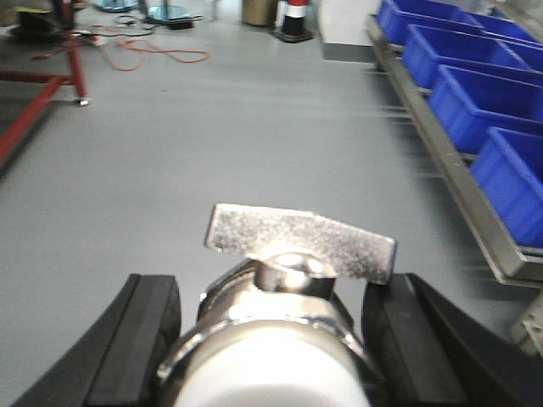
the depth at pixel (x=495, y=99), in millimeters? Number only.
1717
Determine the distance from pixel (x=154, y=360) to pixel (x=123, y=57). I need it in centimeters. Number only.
266.8
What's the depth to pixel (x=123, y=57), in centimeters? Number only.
248.6
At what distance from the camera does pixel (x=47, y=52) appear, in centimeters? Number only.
241.4
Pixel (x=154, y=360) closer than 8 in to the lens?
yep
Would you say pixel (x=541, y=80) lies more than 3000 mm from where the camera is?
nope
